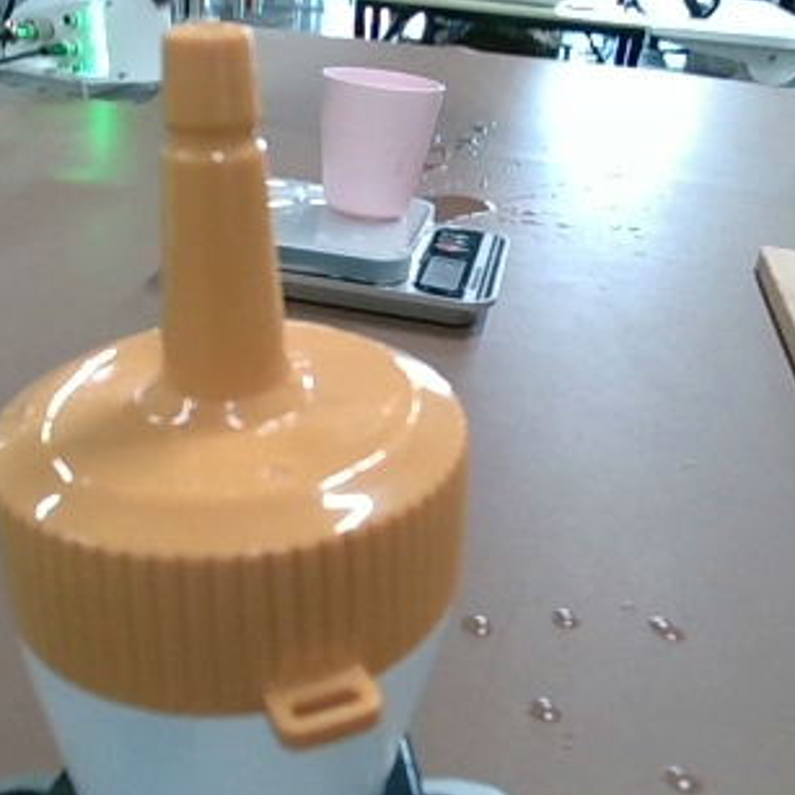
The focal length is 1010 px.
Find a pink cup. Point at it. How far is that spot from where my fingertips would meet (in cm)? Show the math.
Where the fingertips would meet: at (264, 739), depth ≈ 16.4 cm
Pink cup: at (379, 112), depth ≈ 59.5 cm
Ahead = object depth − fingertip depth = 59.5 − 16.4 = 43.1 cm
Right of the fingertips ≈ 4.0 cm
Down from the fingertips ≈ -21.6 cm
Distance = √(ahead² + right² + down²) = √(43.1² + 4.0² + (-21.6)²) = 48.4 cm
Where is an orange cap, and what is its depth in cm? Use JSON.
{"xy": [229, 493], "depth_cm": 8.7}
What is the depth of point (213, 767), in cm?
9.5
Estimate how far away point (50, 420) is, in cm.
9.8
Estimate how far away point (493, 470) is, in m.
0.440
